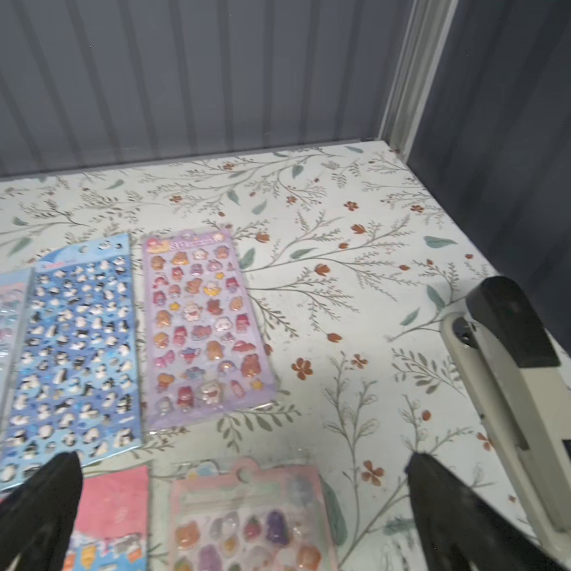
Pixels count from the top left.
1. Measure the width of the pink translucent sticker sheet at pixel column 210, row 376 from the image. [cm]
To grasp the pink translucent sticker sheet at pixel column 210, row 376, the gripper must open about 9.5 cm.
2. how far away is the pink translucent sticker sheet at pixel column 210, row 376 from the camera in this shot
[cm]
The depth of the pink translucent sticker sheet at pixel column 210, row 376 is 25.8 cm.
